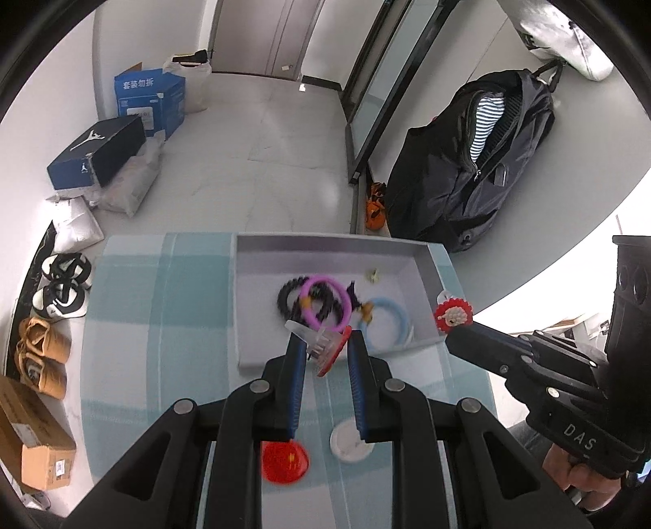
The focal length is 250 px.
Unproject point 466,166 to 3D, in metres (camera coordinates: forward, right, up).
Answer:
(0.325, 0.225, 0.176)

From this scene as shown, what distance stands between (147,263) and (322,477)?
256 mm

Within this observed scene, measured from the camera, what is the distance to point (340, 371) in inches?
8.53

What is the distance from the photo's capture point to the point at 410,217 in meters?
0.47

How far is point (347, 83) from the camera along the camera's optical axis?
1551 mm

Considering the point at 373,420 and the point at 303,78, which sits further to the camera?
the point at 303,78

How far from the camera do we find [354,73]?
4.723 feet

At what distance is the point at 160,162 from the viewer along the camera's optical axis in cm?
81.4

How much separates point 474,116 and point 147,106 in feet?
3.97

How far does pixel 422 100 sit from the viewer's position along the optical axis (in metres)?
0.64

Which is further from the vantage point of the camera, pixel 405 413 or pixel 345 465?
pixel 345 465

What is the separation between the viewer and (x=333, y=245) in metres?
0.22

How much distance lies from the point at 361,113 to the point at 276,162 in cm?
56.7

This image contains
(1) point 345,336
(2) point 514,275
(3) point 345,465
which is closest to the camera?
(1) point 345,336

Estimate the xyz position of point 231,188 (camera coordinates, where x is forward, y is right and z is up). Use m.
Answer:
(0.856, -0.353, 0.336)

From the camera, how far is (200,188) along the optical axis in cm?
81.2

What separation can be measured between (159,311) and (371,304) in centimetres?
20.4

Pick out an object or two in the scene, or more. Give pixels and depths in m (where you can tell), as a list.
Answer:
- white disc [350, 442]: 0.184 m
- cardboard box [37, 440]
- black bag [480, 163]: 0.339 m
- grey tray [427, 261]: 0.237 m
- small pale charm [372, 276]: 0.268 m
- red disc [285, 462]: 0.157 m
